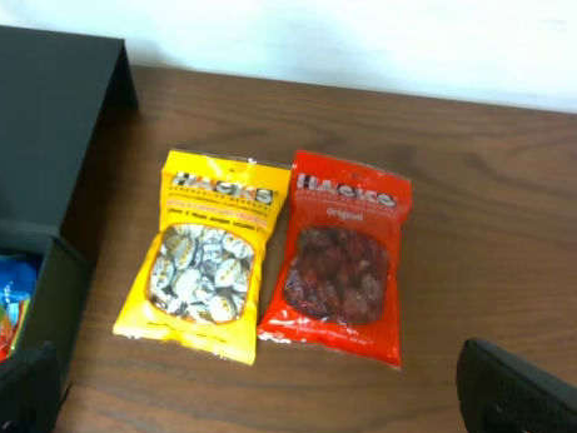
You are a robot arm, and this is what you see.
1. how far is the red packet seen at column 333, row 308 away from the gripper tips
(Unit: inches) No need to be exact. Format: JSON
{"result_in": 9}
